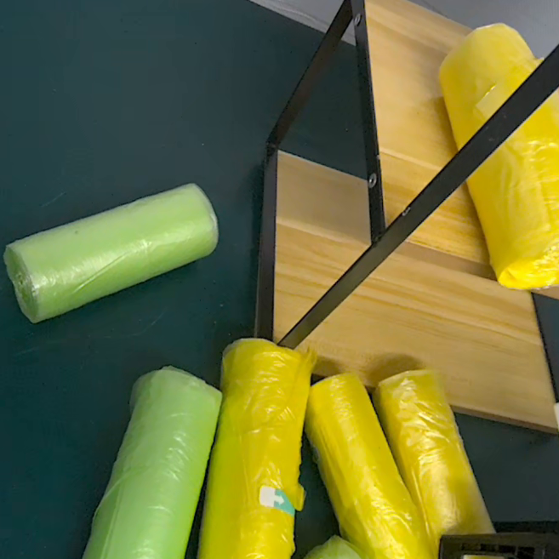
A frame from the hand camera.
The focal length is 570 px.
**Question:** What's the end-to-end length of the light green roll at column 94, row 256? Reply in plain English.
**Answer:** Best guess, 5.4 in.

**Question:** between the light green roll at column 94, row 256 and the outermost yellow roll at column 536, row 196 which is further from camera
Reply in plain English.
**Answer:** It would be the light green roll.

